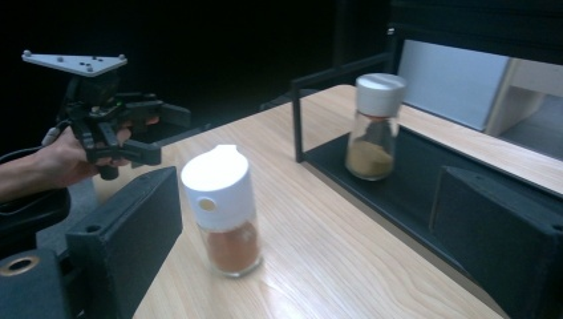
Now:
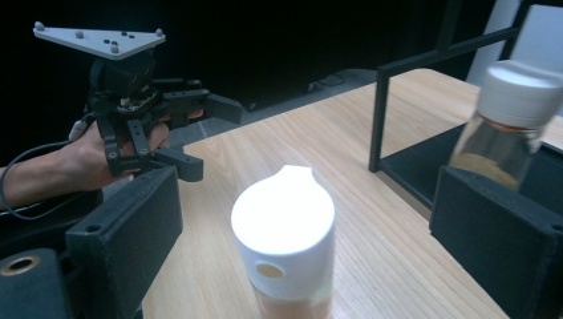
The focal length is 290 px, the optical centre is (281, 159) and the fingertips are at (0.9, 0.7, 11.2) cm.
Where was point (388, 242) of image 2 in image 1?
[307, 208]
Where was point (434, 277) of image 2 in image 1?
[337, 227]
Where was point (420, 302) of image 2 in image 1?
[326, 243]
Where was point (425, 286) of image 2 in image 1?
[330, 233]
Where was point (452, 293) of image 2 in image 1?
[347, 235]
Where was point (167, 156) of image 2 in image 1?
[133, 145]
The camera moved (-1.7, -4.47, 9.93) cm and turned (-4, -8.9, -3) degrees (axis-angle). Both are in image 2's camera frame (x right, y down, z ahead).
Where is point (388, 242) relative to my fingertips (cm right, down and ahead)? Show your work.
Match in image 1: (307, 208)
Lens distortion: small
Corrected for the turn = (307, 208) rotated by (4, 8.9, 3) degrees = (351, 191)
Disparity in y = 191 - 242 = -51 px
Pixels from centre = 191 - 159 = 32 px
Depth = (focal length * move down - pixels from centre * move ahead) / disparity = (290 * (-4.47) - 32 * 9.93) / (-51) = (-1296.3 - 317.76) / (-51) = -1614.06 / (-51) = 31.6 cm
Right of the camera = (x - centre x) * depth / focal length = (388 - 281) * 31.6 / 290 = 11.7 cm
Down from the camera = (y - centre y) * depth / focal length = (242 - 159) * 31.6 / 290 = 9.0 cm
From the fingertips = (right, down, depth) - fingertips = (11.7, 9.0, 31.6) - (0.9, 0.7, 11.2) = (10.8, 8.3, 20.4) cm
Is that point where the fingertips would close? no
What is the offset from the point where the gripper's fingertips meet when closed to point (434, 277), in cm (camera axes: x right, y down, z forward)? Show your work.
Match in image 1: (337, 227)
Lens distortion: small
Corrected for the turn = (337, 227) rotated by (4, 8.9, 3) degrees = (381, 212)
Disparity in y = 212 - 277 = -65 px
Pixels from centre = 212 - 159 = 53 px
Depth = (focal length * move down - pixels from centre * move ahead) / disparity = (290 * (-4.47) - 53 * 9.93) / (-65) = (-1296.3 - 526.29) / (-65) = -1822.59 / (-65) = 28.0 cm
Right of the camera ≈ 15.0 cm
Down from the camera ≈ 11.4 cm
From the fingertips = (right, down, depth) - fingertips = (15.0, 11.4, 28.0) - (0.9, 0.7, 11.2) = (14.1, 10.7, 16.8) cm
Is that point where the fingertips would close? no
